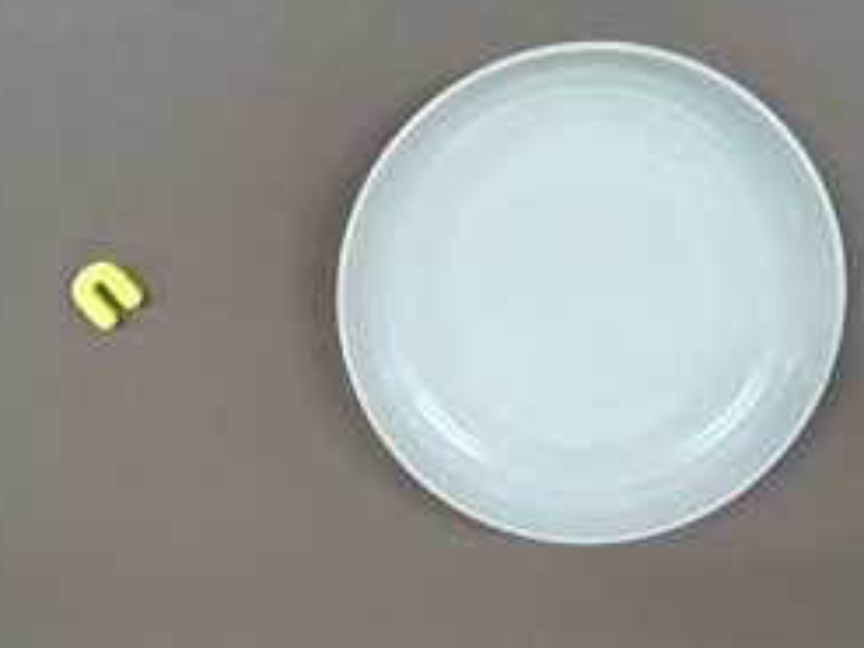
Q: Would a ruler show the beige plate as wider than 90 mm?
A: Yes.
